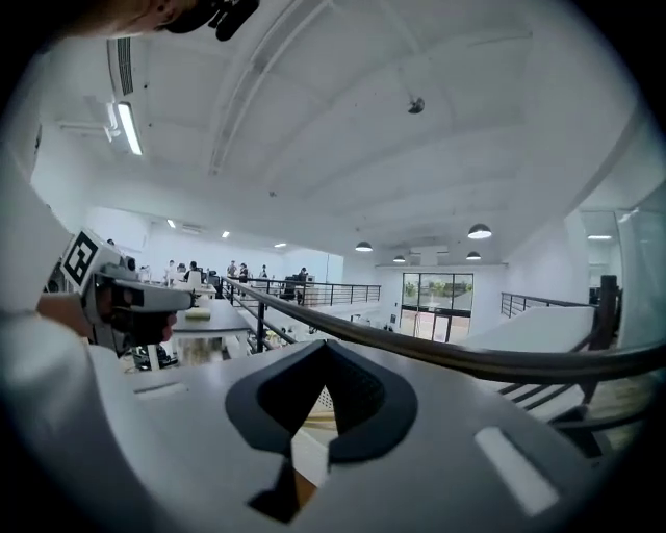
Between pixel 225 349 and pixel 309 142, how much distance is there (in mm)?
3753

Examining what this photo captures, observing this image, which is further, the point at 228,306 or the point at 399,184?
the point at 399,184

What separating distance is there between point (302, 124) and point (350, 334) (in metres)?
3.053

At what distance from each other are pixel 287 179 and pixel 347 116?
2217 millimetres

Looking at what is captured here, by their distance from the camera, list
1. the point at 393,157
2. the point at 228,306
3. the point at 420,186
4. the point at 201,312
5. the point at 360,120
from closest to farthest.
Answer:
the point at 201,312, the point at 228,306, the point at 360,120, the point at 393,157, the point at 420,186

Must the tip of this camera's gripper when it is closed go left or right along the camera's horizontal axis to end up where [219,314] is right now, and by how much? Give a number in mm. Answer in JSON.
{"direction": "left", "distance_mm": 1047}

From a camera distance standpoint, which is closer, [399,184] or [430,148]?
[430,148]

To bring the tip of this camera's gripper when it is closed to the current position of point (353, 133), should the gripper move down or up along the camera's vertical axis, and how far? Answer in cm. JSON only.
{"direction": "up", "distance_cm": 226.8}

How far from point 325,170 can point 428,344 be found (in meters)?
3.749

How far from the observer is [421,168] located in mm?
2732

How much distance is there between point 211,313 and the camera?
50.65 inches

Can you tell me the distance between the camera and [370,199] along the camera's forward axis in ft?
13.832

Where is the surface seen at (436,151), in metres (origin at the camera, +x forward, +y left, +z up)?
(2.218, -2.004, 2.062)

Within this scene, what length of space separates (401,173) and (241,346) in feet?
13.176

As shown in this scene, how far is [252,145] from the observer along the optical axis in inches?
98.20

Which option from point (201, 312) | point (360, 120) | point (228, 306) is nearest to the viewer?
point (201, 312)

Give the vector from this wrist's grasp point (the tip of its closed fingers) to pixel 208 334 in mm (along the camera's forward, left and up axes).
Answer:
(824, 875, -480)

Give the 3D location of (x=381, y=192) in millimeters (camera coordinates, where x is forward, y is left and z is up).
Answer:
(3842, -1395, 1862)

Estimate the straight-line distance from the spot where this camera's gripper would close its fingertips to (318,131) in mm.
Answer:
3163

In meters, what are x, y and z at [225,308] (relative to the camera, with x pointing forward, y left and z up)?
(1.546, 1.162, -0.522)

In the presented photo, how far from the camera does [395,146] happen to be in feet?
7.768

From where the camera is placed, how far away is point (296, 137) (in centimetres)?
240.3

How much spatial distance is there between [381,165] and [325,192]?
5.712ft

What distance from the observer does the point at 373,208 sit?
467.9 centimetres

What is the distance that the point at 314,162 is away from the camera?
3066mm

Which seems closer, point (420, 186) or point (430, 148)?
point (430, 148)

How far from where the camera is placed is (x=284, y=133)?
2.295 meters
